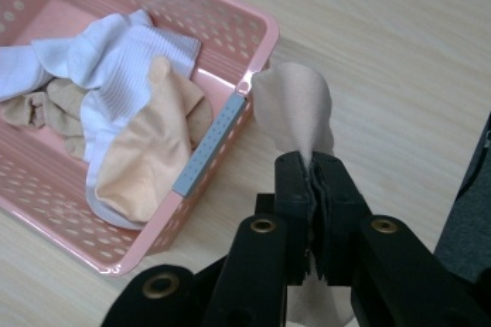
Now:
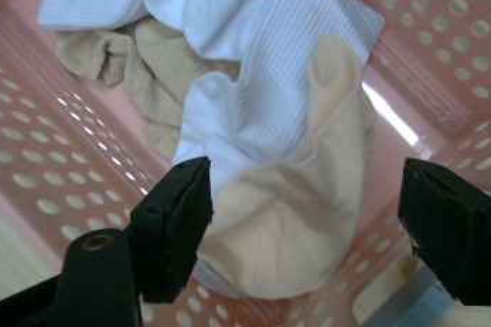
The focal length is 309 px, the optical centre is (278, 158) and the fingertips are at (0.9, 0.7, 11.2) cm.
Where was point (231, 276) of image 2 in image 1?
[127, 212]
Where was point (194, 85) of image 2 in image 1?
[82, 105]
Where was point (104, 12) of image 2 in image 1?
[24, 82]
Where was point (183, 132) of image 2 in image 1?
[85, 137]
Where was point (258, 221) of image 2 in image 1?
[140, 175]
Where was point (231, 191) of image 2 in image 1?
[110, 154]
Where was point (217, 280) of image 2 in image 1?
[121, 219]
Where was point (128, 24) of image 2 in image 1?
[42, 86]
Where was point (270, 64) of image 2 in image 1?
[127, 81]
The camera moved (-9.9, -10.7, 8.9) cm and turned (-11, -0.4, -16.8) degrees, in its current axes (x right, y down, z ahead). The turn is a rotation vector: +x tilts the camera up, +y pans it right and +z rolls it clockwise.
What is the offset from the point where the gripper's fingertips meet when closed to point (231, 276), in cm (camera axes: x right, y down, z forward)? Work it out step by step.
In image 1: (127, 212)
Lens distortion: small
With the camera's turn undone = (127, 212) rotated by (11, 0.4, 16.8) degrees = (129, 108)
Shift in y = 108 - 276 = -168 px
Pixels from centre = 108 - 158 = -50 px
Depth = (focal length * move down - pixels from centre * move ahead) / shift = (309 * (-10.7) - (-50) * 8.9) / (-168) = (-3306.3 - (-445)) / (-168) = -2861.3 / (-168) = 17.0 cm
Right of the camera = (x - centre x) * depth / focal length = (231 - 278) * 17.0 / 309 = -2.6 cm
Down from the camera = (y - centre y) * depth / focal length = (276 - 158) * 17.0 / 309 = 6.5 cm
Offset = (right, down, depth) - fingertips = (-2.6, 6.5, 17.0) - (0.9, 0.7, 11.2) = (-3.5, 5.8, 5.8) cm
If I closed now, would that point be between the fingertips? no
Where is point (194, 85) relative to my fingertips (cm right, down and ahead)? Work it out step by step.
In image 1: (82, 105)
Lens distortion: small
With the camera's turn undone = (82, 105) rotated by (11, 0.4, 16.8) degrees = (105, -17)
Shift in y = -17 - 85 = -102 px
Pixels from centre = -17 - 158 = -175 px
Depth = (focal length * move down - pixels from centre * move ahead) / shift = (309 * (-10.7) - (-175) * 8.9) / (-102) = (-3306.3 - (-1557.5)) / (-102) = -1748.8 / (-102) = 17.1 cm
Right of the camera = (x - centre x) * depth / focal length = (194 - 278) * 17.1 / 309 = -4.6 cm
Down from the camera = (y - centre y) * depth / focal length = (85 - 158) * 17.1 / 309 = -4.0 cm
Offset = (right, down, depth) - fingertips = (-4.6, -4.0, 17.1) - (0.9, 0.7, 11.2) = (-5.5, -4.7, 5.9) cm
If I closed now, would that point be between the fingertips? no
